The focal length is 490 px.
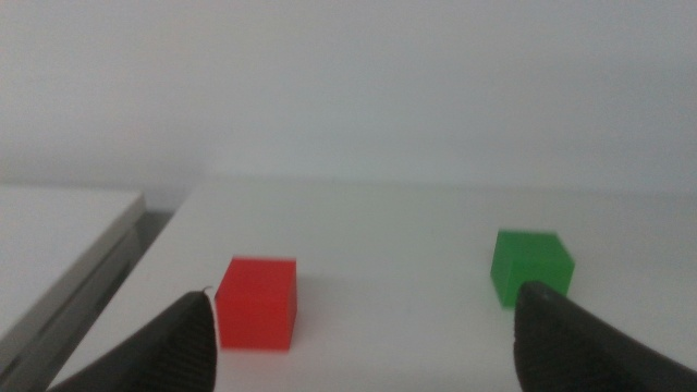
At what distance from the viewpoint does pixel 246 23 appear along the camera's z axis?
0.57 metres

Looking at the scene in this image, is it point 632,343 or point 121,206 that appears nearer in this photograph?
point 632,343

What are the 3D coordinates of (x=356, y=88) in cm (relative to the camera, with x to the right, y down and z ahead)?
(0.3, -13.4, 60.2)

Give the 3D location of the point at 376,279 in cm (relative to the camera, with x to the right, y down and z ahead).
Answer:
(2.0, 7.3, 44.4)

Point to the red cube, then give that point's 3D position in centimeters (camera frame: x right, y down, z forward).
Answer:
(256, 303), at (-6.7, 7.2, 34.0)

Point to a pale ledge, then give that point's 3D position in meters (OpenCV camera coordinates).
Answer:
[54, 240], at (-0.297, 0.041, 0.493)

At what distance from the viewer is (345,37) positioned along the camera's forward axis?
1.890ft

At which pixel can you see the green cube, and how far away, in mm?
(530,267), 402 mm

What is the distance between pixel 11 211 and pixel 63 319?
177 millimetres

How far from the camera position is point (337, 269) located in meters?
0.46

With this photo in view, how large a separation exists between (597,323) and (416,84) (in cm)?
53.0

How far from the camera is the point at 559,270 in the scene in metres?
0.40

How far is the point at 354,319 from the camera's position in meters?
0.40

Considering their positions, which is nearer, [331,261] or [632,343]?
[632,343]

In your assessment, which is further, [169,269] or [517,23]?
[517,23]

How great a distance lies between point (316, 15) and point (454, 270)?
0.33 m

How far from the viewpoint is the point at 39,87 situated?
61.3cm

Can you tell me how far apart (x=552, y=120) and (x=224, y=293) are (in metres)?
0.46

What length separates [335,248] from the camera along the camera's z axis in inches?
19.22

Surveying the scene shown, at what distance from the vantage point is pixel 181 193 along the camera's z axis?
0.68 meters
